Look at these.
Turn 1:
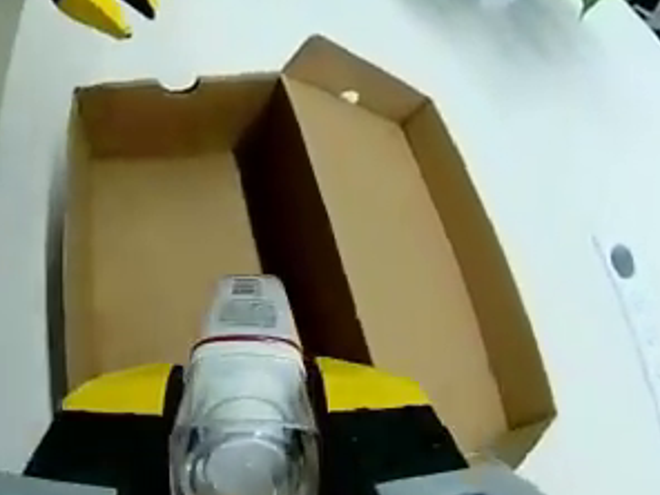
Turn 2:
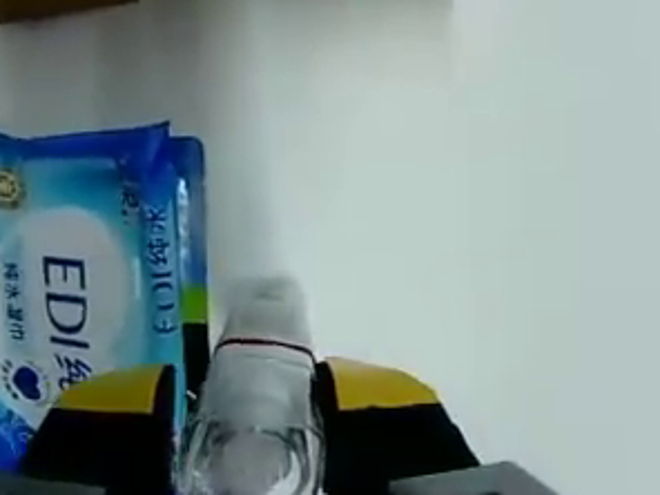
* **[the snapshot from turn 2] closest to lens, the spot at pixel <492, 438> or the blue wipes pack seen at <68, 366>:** the blue wipes pack seen at <68, 366>
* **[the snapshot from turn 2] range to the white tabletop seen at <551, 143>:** 0.209 m
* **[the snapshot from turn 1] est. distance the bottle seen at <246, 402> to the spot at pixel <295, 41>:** 0.468 m
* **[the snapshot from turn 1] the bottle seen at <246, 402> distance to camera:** 0.089 m
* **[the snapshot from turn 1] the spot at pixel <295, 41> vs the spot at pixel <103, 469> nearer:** the spot at pixel <103, 469>
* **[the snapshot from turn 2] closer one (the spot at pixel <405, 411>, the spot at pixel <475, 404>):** the spot at pixel <405, 411>
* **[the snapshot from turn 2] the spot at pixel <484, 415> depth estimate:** 0.227 m
